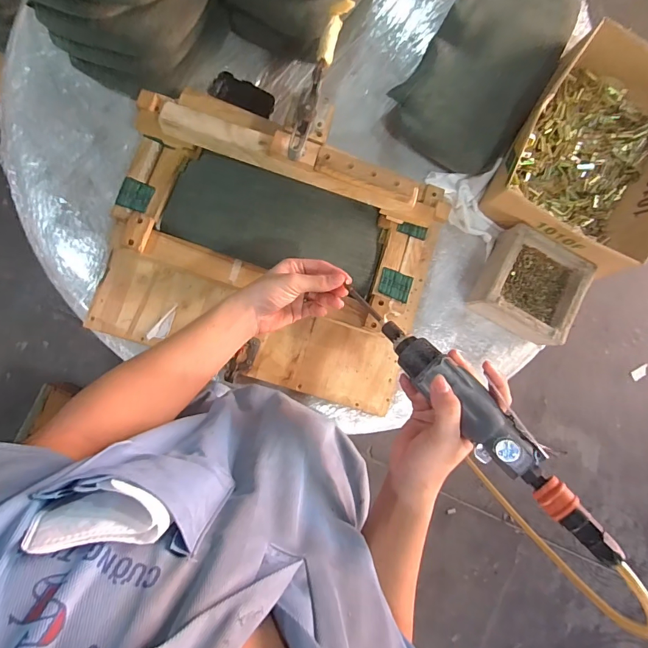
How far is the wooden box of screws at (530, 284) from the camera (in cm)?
73.6
